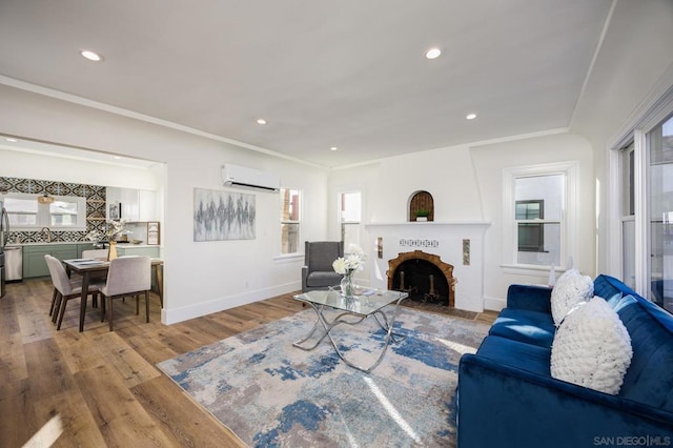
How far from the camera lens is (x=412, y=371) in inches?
95.3

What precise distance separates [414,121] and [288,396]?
3139 millimetres

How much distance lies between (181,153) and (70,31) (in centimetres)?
207

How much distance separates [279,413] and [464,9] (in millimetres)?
2813

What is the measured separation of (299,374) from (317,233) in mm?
3675

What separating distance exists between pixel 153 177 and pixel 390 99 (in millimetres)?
6277

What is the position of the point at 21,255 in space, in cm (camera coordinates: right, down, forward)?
(-656, 65, 573)

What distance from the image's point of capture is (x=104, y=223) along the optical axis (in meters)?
6.78

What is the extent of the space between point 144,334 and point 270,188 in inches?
108

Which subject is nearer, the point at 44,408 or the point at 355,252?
the point at 44,408

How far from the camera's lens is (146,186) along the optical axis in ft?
21.6

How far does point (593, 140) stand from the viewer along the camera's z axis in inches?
132

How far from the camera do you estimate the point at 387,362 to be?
2.59 m

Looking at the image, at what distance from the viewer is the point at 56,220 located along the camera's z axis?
6.32 meters

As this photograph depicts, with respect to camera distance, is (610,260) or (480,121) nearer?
(610,260)

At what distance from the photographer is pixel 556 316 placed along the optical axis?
2180 millimetres

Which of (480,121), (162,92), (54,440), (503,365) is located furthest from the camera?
(480,121)

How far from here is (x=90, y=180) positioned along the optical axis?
241 inches

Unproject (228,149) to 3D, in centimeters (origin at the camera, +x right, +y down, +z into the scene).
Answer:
(-170, -117, 434)

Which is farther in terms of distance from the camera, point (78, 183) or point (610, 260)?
point (78, 183)

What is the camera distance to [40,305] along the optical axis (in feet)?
14.1

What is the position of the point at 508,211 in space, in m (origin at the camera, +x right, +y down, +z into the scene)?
(2.57, -0.18, 4.11)

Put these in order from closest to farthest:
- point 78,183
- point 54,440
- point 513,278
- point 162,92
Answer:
point 54,440
point 162,92
point 513,278
point 78,183
